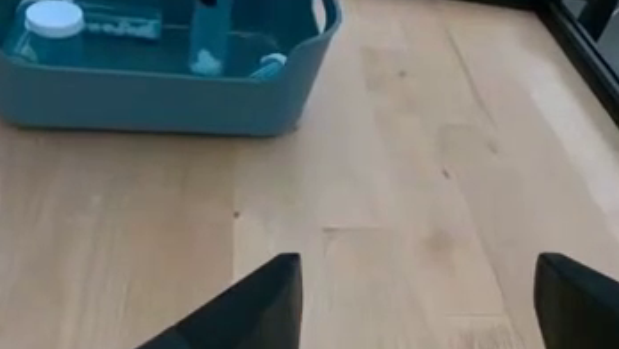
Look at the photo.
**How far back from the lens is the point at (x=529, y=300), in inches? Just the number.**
11.7

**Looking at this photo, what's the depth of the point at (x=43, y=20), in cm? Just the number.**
30.4

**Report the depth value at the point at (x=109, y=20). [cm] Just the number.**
40.6

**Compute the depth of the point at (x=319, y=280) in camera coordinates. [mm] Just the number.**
287

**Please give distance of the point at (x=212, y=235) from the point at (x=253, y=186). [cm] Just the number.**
4.3

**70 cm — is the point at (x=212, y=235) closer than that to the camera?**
Yes.

